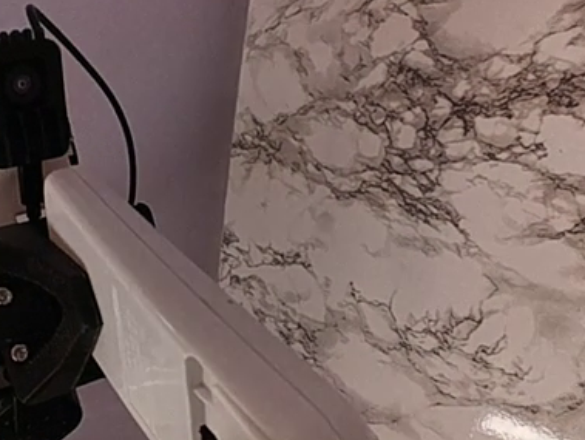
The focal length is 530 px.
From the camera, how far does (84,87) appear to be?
62.4 centimetres

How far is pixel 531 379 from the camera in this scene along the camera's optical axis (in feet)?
1.125

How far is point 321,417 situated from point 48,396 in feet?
0.434

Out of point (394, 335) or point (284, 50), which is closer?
point (394, 335)

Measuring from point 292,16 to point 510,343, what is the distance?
430 mm

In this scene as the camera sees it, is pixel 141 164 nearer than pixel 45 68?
No

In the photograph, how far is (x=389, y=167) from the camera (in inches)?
18.27

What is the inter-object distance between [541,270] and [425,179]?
12.9 centimetres

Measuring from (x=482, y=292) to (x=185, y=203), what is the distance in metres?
0.463

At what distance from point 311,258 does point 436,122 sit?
197mm

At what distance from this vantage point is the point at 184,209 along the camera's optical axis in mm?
734

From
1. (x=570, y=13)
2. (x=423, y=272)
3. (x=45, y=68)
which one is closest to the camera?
(x=45, y=68)

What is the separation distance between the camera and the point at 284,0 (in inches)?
23.70

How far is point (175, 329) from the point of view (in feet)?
0.313

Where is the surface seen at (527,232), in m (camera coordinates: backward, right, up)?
(-0.354, 0.167, -0.009)

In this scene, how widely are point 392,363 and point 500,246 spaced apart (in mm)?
147

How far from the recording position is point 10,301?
6.73 inches

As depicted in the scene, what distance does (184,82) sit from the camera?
0.708m

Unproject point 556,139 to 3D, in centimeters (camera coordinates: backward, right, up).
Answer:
(-33.7, 18.4, 5.5)

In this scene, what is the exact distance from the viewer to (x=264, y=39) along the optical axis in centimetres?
63.2

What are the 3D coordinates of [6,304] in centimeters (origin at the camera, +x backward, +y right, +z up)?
(-17.1, -10.2, -3.1)

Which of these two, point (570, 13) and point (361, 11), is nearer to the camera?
point (570, 13)

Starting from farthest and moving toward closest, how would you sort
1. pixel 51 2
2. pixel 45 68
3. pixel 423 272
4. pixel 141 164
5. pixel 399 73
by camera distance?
pixel 141 164
pixel 51 2
pixel 399 73
pixel 423 272
pixel 45 68
